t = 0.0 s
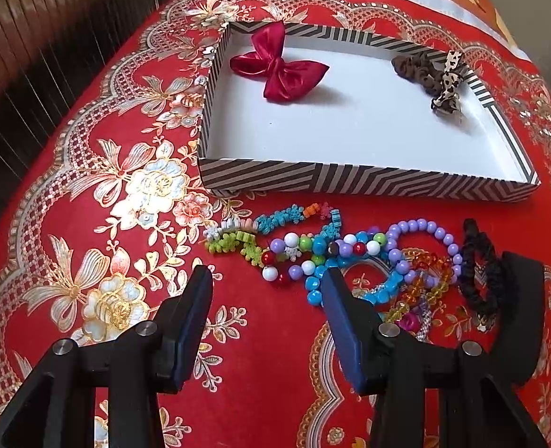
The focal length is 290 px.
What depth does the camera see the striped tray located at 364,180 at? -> 20.2cm
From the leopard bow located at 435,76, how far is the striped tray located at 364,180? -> 23.2cm
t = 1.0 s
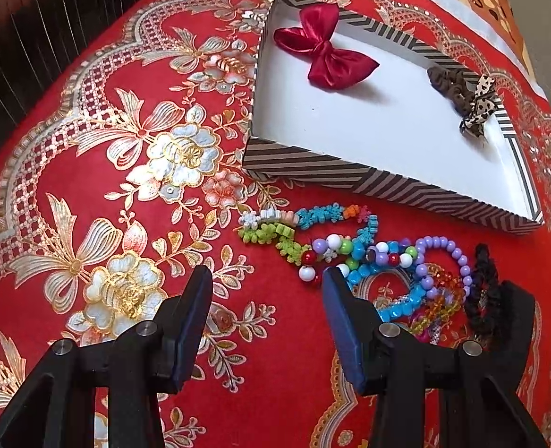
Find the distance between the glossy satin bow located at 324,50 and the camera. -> 23.9cm
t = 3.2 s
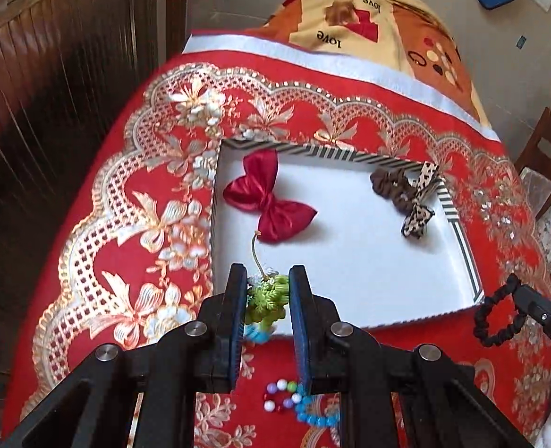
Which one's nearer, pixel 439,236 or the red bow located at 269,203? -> the red bow located at 269,203
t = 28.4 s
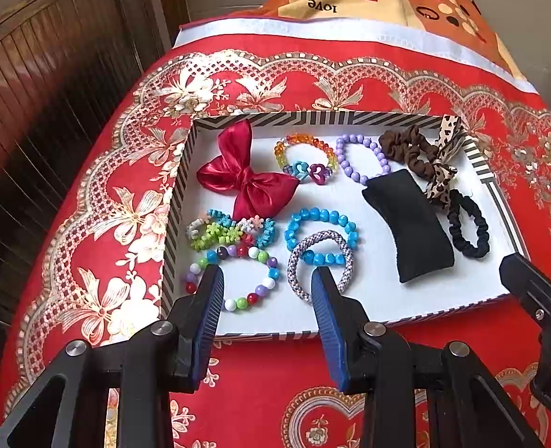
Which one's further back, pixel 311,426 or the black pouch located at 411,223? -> the black pouch located at 411,223
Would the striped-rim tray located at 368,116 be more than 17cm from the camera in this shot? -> yes
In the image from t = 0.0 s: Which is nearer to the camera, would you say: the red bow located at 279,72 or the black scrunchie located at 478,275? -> the black scrunchie
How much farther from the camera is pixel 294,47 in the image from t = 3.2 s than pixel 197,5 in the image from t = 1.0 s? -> 19.1cm
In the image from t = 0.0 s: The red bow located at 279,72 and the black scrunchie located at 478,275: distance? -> 26.6cm
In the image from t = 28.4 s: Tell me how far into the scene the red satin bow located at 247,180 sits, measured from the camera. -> 27.1cm
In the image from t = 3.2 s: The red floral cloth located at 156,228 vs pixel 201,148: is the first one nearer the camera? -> yes
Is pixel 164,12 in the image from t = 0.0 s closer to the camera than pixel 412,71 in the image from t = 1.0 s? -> no
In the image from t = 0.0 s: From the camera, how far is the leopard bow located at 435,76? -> 29.9cm
